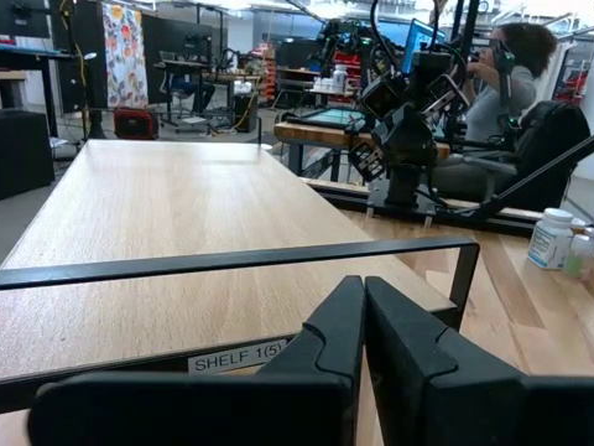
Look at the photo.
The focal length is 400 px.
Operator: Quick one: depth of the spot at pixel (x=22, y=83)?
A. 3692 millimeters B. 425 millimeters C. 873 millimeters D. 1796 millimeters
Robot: A
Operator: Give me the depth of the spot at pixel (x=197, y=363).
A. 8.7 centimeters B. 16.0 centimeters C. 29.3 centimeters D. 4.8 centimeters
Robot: B
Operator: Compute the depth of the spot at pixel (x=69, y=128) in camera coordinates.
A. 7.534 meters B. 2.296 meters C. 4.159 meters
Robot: C
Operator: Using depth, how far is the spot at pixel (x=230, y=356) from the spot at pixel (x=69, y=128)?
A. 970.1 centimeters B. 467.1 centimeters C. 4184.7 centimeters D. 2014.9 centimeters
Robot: B
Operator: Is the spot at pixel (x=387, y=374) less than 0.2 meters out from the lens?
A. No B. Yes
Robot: B
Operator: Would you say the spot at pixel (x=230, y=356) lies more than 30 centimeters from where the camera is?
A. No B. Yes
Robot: A
